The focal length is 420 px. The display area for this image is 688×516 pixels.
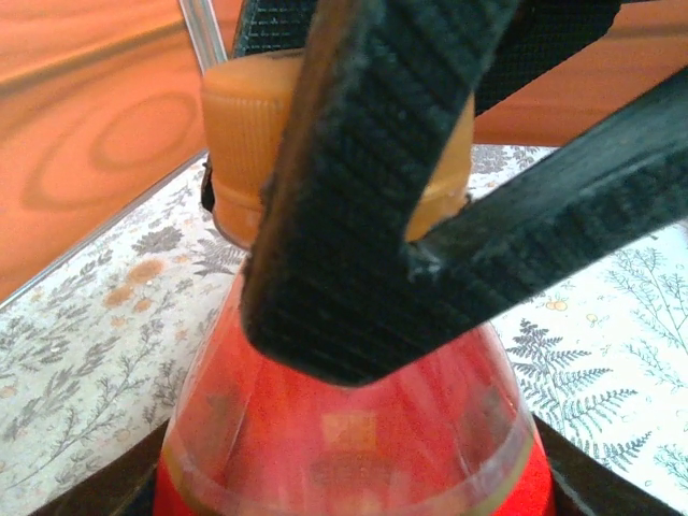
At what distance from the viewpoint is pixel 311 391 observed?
0.223 feet

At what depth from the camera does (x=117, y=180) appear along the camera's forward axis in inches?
24.08

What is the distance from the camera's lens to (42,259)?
1.719ft

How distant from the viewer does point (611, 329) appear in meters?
0.319

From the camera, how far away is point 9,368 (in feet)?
1.225

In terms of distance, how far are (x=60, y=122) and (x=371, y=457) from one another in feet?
2.032

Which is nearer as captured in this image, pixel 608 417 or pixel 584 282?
pixel 608 417

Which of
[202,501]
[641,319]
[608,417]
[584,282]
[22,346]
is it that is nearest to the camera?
[202,501]

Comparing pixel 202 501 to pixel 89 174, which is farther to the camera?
pixel 89 174

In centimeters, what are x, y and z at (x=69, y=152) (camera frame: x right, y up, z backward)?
(-35.8, 13.7, -54.0)

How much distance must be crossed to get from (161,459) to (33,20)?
0.607 meters

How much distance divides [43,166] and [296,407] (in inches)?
23.31

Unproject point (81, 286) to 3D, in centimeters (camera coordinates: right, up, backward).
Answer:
(-28.9, -3.2, -45.6)

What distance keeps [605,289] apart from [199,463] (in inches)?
14.67

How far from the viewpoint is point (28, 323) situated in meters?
0.420

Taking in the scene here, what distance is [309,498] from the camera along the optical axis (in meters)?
0.064

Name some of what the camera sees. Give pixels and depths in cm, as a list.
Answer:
- red bottle (356, 442): 6.6 cm

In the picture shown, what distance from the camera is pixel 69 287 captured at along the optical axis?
458mm
